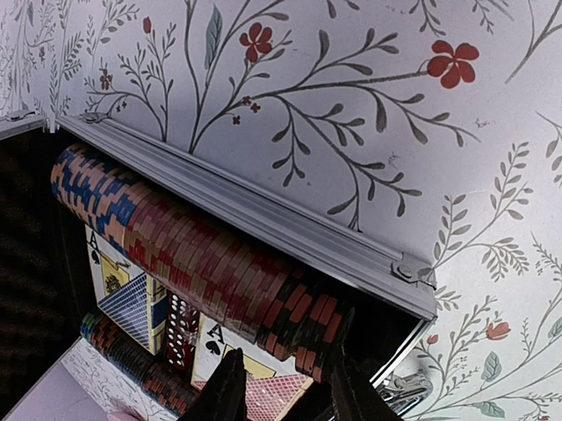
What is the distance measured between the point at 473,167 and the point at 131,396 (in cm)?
47.5

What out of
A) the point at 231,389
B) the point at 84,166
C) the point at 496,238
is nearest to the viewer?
the point at 231,389

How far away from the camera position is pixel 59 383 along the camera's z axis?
0.531 m

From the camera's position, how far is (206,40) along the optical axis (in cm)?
11.6

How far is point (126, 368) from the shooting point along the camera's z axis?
184mm

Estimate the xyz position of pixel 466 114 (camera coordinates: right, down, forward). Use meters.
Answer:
(0.064, -0.033, 0.087)

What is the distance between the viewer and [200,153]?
0.137m

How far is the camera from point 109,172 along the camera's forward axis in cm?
12.2

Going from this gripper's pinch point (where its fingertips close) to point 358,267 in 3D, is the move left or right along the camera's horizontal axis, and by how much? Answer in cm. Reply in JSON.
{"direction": "right", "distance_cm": 2.3}

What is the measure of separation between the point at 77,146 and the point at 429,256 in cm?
17.7

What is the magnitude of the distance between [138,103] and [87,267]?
120 mm

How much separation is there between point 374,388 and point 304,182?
81 millimetres

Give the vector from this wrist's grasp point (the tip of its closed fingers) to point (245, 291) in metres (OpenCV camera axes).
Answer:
(-0.014, -0.024, 0.005)

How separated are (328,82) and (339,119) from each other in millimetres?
15

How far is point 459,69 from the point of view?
8.3 cm

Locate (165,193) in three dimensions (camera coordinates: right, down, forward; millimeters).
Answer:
(-49, -6, 119)

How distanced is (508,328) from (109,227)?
7.32 inches

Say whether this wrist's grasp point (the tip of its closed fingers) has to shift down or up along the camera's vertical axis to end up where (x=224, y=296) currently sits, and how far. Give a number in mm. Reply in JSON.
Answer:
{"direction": "up", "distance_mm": 21}

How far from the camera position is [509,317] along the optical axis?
101 millimetres

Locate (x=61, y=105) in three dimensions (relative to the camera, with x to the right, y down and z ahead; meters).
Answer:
(-0.170, -0.079, 0.178)

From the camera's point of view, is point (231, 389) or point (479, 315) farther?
point (479, 315)

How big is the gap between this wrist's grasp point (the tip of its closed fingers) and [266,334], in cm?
1.2

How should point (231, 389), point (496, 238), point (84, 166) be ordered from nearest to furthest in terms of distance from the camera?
1. point (231, 389)
2. point (496, 238)
3. point (84, 166)

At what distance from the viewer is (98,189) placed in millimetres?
118

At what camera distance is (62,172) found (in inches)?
4.94

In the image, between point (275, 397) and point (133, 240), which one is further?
point (275, 397)
